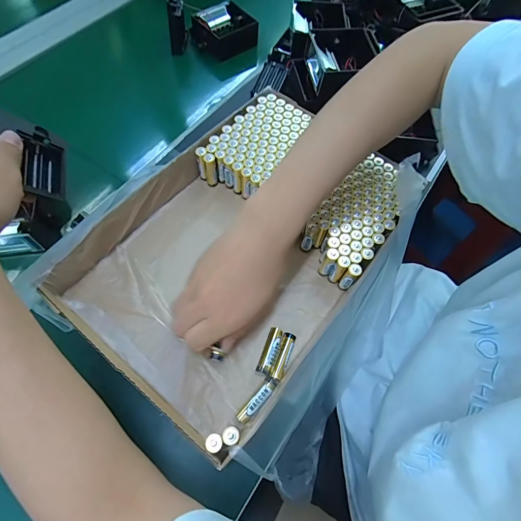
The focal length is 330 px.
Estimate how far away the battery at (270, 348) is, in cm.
34.4
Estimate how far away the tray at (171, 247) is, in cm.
38.0
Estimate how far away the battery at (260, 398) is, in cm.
32.2
